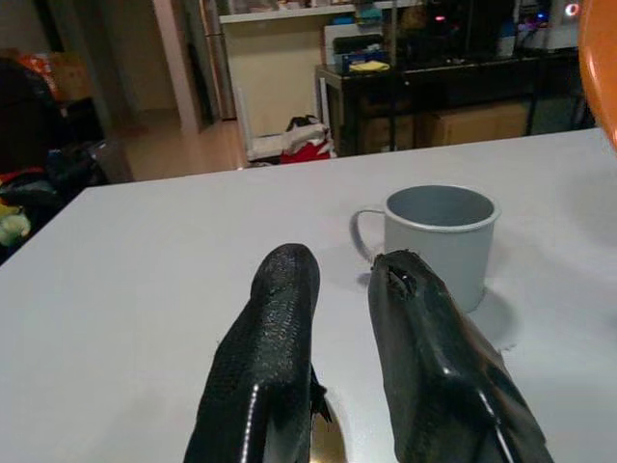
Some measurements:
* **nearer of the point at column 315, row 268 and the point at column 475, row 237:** The point at column 315, row 268.
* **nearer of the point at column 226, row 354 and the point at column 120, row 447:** The point at column 226, row 354.
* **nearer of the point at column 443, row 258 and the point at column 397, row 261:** The point at column 397, row 261.
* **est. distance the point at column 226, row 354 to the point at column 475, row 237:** 249 mm.
